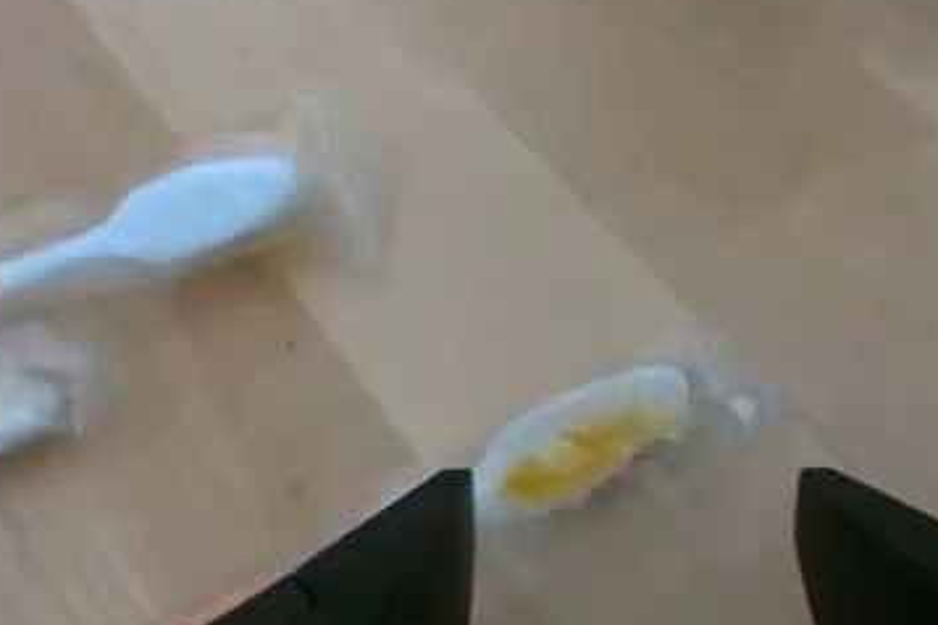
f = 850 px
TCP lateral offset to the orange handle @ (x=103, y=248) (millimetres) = left 95
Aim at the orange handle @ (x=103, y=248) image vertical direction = up
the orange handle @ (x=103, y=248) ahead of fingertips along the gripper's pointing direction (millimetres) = 60
